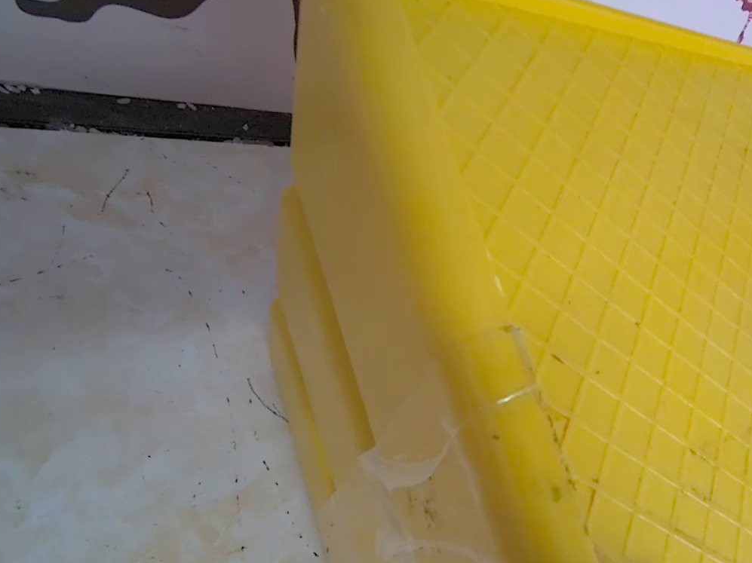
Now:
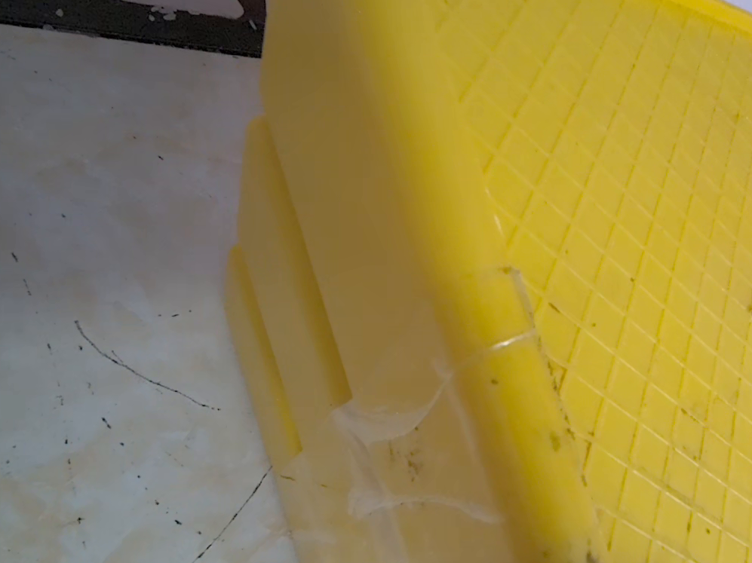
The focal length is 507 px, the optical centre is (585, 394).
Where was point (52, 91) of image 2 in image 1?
[241, 191]
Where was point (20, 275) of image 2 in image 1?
[211, 341]
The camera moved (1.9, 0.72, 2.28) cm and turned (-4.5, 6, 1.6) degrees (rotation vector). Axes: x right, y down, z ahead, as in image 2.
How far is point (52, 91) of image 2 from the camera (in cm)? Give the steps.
In image 1: (241, 191)
Lens distortion: small, but non-square pixels can throw off triangulation
Depth ≈ 23.0 cm
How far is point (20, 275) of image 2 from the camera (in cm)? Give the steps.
In image 1: (211, 341)
Lens distortion: small, but non-square pixels can throw off triangulation
Depth ≈ 21.0 cm
